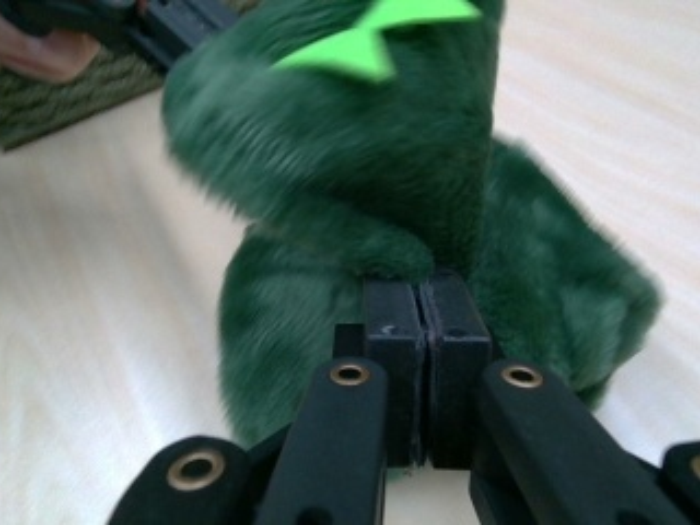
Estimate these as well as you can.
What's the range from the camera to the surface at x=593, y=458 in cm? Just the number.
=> 5.2
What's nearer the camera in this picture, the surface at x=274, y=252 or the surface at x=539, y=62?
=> surface at x=274, y=252
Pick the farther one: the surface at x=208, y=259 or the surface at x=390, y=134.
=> surface at x=208, y=259
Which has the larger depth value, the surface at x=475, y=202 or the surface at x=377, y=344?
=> surface at x=475, y=202
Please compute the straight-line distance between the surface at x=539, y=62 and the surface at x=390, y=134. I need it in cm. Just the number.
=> 26.0
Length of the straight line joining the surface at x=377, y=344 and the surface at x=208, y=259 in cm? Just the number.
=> 17.5
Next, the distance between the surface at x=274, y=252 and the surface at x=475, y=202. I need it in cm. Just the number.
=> 4.9
